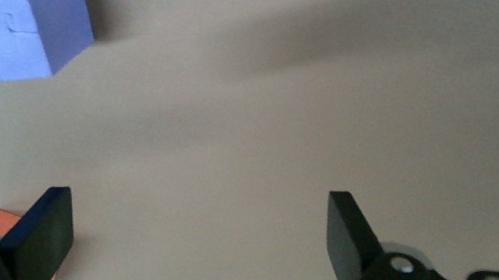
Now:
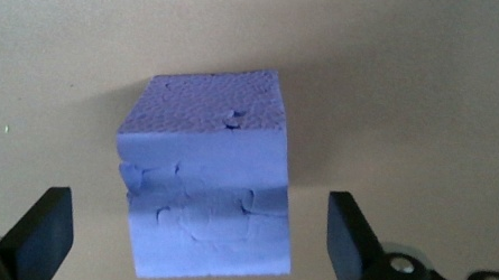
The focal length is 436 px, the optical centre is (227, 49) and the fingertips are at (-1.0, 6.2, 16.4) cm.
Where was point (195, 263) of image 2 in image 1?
out of view
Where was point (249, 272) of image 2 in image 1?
[26, 77]
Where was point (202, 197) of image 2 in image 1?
out of view
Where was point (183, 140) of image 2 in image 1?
out of view
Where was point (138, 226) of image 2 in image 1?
out of view
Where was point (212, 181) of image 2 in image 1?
out of view
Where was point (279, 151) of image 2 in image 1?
out of view
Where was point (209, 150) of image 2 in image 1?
out of view
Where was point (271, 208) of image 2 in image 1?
[27, 27]
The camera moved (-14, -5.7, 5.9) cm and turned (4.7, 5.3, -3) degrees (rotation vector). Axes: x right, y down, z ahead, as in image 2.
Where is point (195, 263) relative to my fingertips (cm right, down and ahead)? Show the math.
Match in image 1: out of view, so can't triangulate
Estimated depth ~ 16.3 cm
Right of the camera = (x - centre x) * depth / focal length = (195 - 227) * 16.3 / 436 = -1.2 cm
Down from the camera = (y - centre y) * depth / focal length = (263 - 49) * 16.3 / 436 = 8.0 cm
Offset = (right, down, depth) - fingertips = (-1.2, 8.0, 16.3) - (-1.0, 6.2, 16.4) = (-0.2, 1.8, -0.1) cm
Between the fingers? no
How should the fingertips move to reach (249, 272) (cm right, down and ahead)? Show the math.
Match in image 1: (26, 77)
Lens distortion: small
Corrected for the turn = (26, 77) rotated by (-4.7, -5.3, 3) degrees = (-29, 103)
Disparity in x = -29 - 249 = -278 px
Pixels from centre = -29 - 227 = -256 px
Depth = (focal length * move right - pixels from centre * move ahead) / disparity = (436 * (-14) - (-256) * 5.9) / (-278) = (-6104 - (-1510.4)) / (-278) = -4593.6 / (-278) = 16.5 cm
Right of the camera = (x - centre x) * depth / focal length = (249 - 227) * 16.5 / 436 = 0.8 cm
Down from the camera = (y - centre y) * depth / focal length = (272 - 49) * 16.5 / 436 = 8.4 cm
Offset = (right, down, depth) - fingertips = (0.8, 8.4, 16.5) - (-1.0, 6.2, 16.4) = (1.8, 2.2, 0.1) cm
Between the fingers? no
